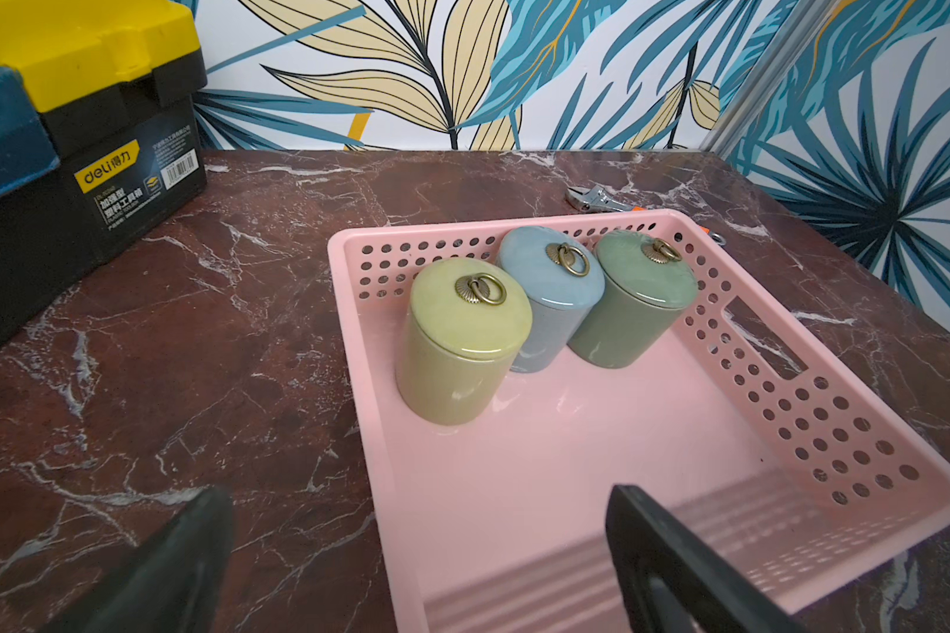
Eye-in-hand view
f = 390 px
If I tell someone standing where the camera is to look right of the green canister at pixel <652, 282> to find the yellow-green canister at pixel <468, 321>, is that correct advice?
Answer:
no
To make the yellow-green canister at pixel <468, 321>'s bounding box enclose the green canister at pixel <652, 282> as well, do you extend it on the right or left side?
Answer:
right
